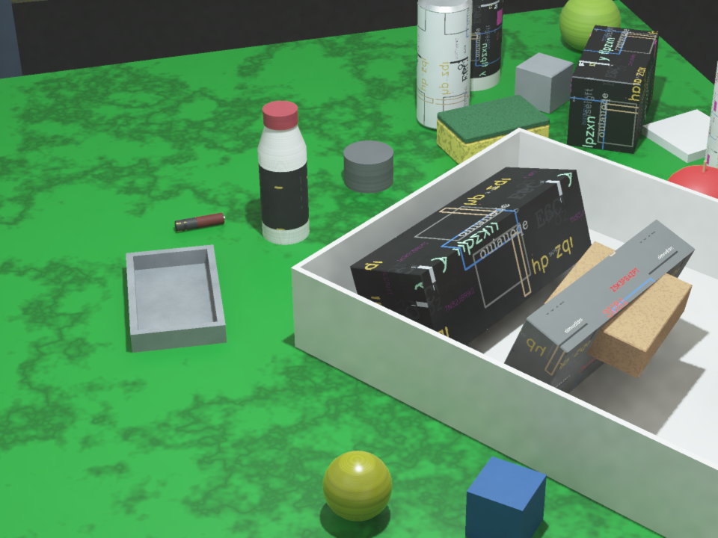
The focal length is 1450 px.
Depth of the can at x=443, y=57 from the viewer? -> Approx. 1.42m
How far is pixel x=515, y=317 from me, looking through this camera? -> Approx. 1.18m
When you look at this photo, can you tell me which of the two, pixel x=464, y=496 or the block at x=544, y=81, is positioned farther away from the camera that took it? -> The block at x=544, y=81
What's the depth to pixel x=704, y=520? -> Approx. 0.94m
